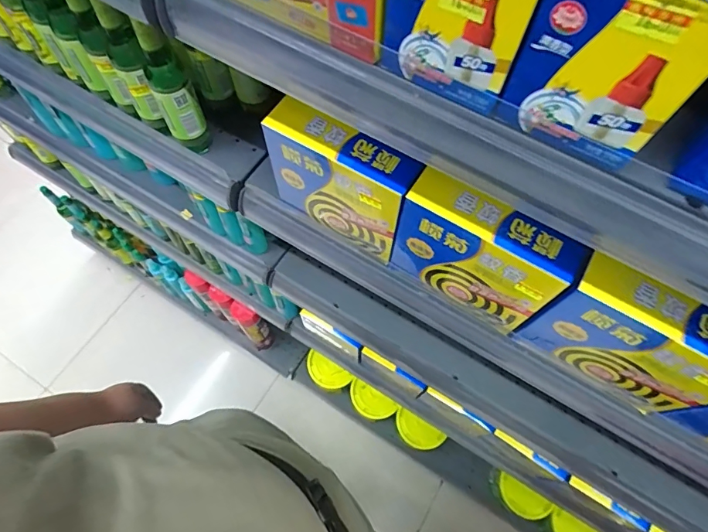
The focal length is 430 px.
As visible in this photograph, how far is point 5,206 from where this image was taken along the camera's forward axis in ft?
5.075

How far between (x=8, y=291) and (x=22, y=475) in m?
1.652

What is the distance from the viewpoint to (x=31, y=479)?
221mm

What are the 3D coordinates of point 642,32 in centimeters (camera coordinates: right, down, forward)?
(10.3, -8.4, 15.6)

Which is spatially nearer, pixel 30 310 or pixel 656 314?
pixel 656 314

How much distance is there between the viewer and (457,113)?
232 mm

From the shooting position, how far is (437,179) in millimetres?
344

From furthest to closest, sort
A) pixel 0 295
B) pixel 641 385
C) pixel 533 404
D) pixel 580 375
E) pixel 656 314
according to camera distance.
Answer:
pixel 0 295 > pixel 533 404 > pixel 580 375 > pixel 641 385 > pixel 656 314

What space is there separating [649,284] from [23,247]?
183.6 cm

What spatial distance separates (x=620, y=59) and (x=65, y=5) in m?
0.477

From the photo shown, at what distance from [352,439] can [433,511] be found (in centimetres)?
30.4

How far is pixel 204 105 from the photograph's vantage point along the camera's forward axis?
51.3cm

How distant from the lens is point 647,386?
1.151 ft

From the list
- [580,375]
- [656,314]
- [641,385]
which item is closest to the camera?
[656,314]

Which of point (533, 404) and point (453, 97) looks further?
point (533, 404)

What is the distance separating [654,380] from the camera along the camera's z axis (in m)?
0.338

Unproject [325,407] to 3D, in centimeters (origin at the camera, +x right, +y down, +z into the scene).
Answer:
(-8.5, 42.3, 130.3)

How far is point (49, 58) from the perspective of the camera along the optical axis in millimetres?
494

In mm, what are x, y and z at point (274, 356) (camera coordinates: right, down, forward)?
(-235, 265, 1278)

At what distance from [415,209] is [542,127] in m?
0.137

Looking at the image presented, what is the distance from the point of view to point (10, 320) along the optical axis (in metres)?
1.494

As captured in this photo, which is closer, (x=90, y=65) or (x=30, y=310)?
(x=90, y=65)

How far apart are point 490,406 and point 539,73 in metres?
0.607
